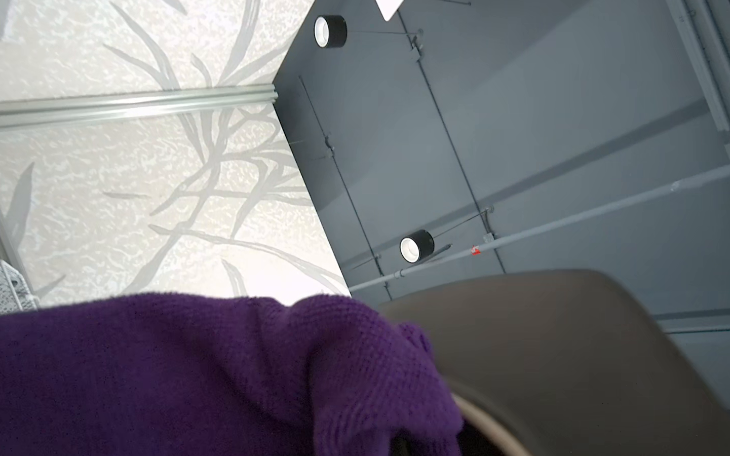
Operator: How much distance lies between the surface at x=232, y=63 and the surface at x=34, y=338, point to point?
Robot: My estimate is 29.8 inches.
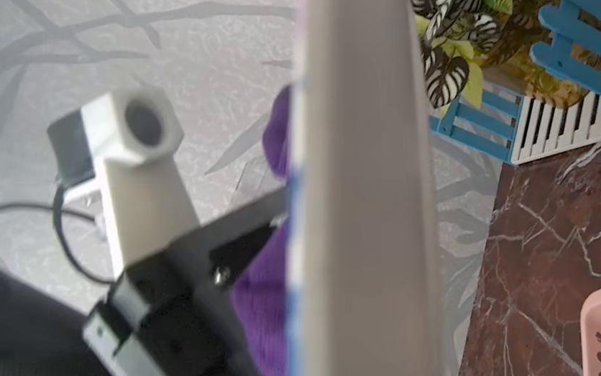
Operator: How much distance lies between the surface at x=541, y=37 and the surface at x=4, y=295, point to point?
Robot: My estimate is 20.0 inches.
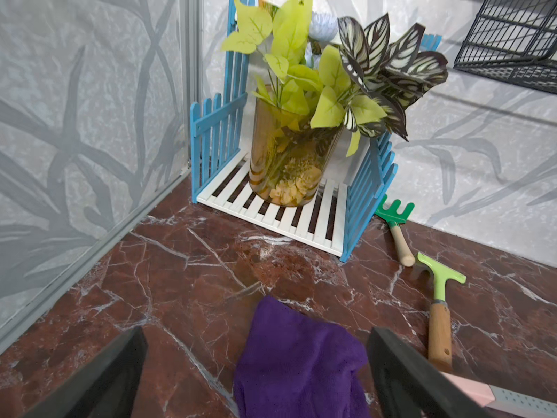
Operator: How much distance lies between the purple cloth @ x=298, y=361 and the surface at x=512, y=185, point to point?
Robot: My estimate is 21.0 inches.
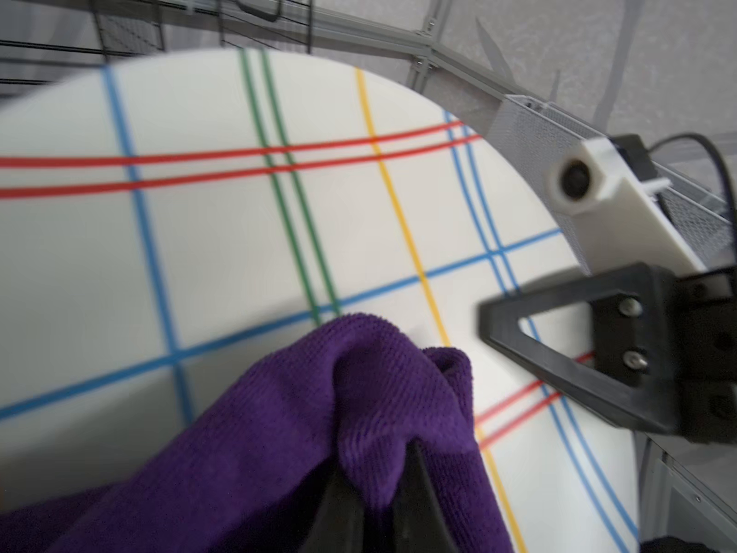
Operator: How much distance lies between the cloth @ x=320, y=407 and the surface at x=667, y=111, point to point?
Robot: My estimate is 25.0 inches.
